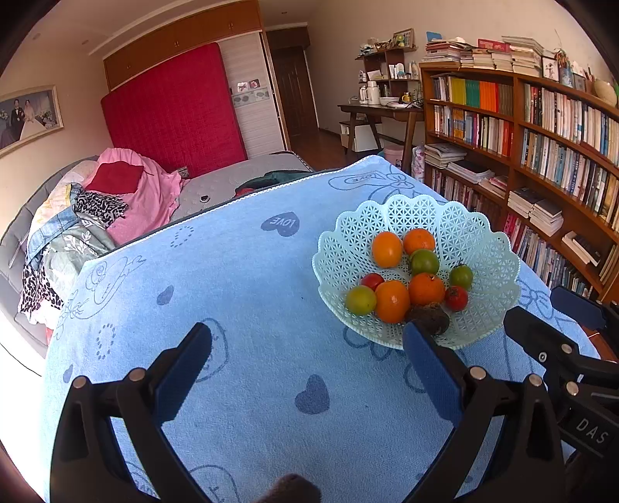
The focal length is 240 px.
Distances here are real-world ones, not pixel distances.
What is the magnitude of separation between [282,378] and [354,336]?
3.13 inches

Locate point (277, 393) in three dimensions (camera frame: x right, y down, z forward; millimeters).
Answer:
(-26, 124, 188)

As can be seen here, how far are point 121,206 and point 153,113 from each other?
2.080 meters

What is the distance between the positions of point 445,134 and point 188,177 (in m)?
2.837

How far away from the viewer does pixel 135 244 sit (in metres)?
0.441

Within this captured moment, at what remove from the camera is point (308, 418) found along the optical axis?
16.7 centimetres

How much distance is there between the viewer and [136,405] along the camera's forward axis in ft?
0.154

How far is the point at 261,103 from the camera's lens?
108.79 inches

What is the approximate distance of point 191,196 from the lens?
64.58 inches

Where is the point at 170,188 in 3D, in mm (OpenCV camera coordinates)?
(-1163, -576, 1740)

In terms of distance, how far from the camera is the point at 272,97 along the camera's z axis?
278.3 centimetres

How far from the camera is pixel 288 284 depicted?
0.286 meters

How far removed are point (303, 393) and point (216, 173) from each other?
2.218m

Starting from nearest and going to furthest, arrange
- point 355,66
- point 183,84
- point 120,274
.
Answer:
point 120,274, point 183,84, point 355,66

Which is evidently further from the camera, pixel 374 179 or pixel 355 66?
pixel 355 66

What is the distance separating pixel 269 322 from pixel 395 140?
102.13 inches

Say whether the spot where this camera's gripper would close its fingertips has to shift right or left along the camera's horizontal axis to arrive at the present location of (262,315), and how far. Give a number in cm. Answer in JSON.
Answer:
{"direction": "left", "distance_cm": 4.9}

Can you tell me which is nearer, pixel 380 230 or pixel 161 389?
pixel 161 389

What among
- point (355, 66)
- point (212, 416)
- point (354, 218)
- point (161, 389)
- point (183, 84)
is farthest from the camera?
point (355, 66)

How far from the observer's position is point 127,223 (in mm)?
995

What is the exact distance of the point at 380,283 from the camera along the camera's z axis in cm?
21.7

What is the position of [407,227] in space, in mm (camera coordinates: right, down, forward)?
(133, -38, 294)

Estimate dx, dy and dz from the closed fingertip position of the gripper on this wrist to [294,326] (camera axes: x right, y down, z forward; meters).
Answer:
(-0.013, 0.039, 0.110)

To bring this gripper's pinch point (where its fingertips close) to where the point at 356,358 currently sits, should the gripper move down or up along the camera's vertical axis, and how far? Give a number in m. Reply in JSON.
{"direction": "down", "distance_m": 0.059}

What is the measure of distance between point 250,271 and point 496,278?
0.988ft

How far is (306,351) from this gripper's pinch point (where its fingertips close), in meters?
0.104

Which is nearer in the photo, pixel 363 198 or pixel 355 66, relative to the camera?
pixel 363 198
